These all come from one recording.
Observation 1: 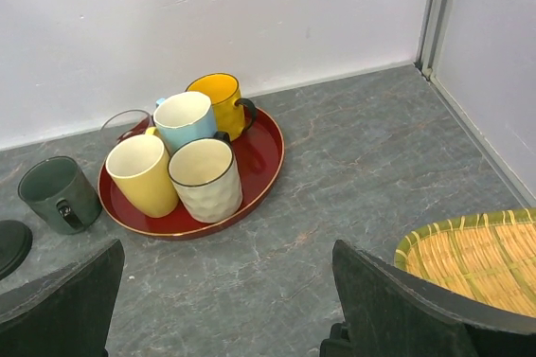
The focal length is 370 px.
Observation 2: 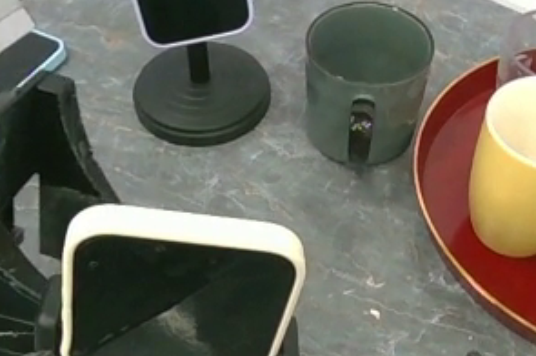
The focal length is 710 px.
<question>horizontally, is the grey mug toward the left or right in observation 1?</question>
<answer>left</answer>
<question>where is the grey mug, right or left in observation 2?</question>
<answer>right</answer>
